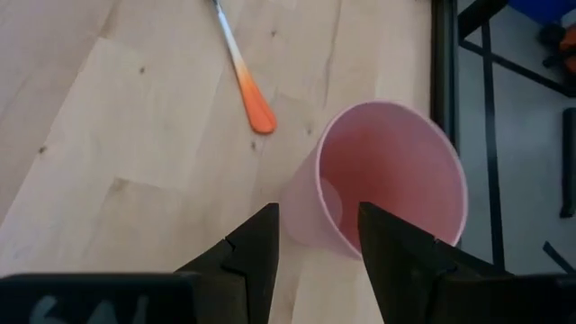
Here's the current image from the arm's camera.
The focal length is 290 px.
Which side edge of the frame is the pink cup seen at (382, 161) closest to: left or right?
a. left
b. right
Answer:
b
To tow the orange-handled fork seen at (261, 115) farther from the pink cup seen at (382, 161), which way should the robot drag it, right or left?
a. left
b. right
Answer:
a
